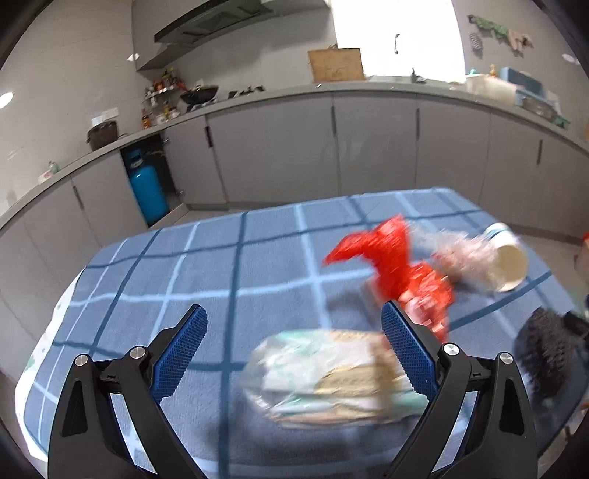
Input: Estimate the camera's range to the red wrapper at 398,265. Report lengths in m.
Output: Approximately 0.167 m.
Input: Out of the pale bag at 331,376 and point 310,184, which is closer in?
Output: The pale bag at 331,376.
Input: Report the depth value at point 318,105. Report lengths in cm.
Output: Approximately 100.9 cm.
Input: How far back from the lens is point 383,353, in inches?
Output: Approximately 5.0 in.
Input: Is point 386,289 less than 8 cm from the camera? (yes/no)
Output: No.
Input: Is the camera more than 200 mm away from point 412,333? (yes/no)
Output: No.
